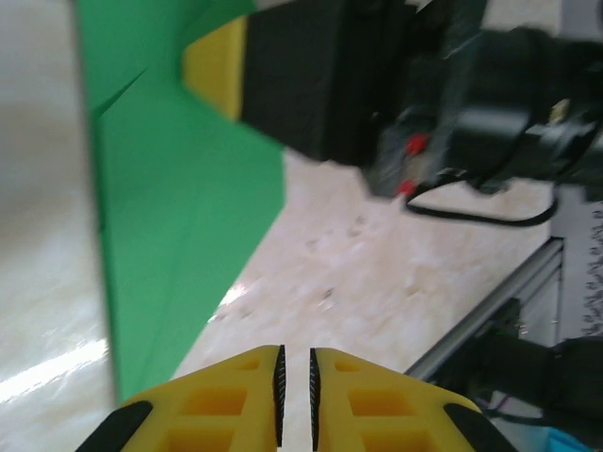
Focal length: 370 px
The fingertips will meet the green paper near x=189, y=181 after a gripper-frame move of 0.049 meters to the left, 0.018 meters up and 0.090 meters forward.
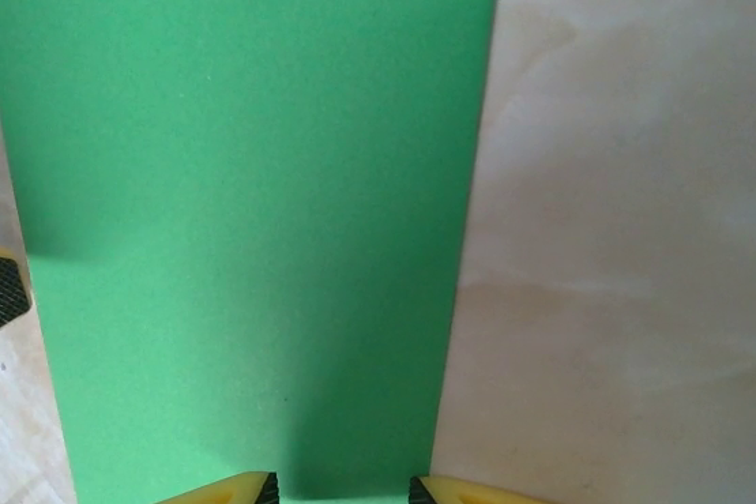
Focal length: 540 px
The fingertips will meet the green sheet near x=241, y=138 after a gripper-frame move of 0.018 meters to the left, 0.057 meters up and 0.024 meters forward.
